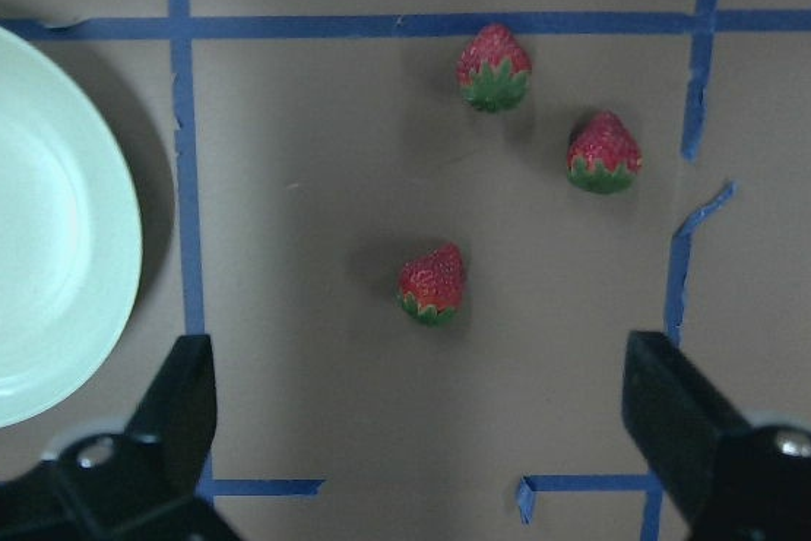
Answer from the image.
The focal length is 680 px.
left or right from the jaws to the pale mint-green plate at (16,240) ... Left
the pale mint-green plate z distance from camera ... 31.9 cm
